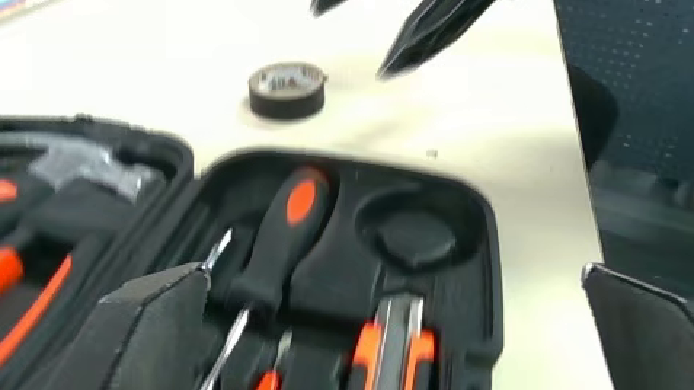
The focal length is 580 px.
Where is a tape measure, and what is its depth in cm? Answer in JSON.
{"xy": [285, 92], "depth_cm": 36.6}
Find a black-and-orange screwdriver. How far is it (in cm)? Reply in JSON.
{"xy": [291, 223], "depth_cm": 25.4}
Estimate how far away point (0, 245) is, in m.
0.23
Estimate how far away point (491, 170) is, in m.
0.33
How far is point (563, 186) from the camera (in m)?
0.33
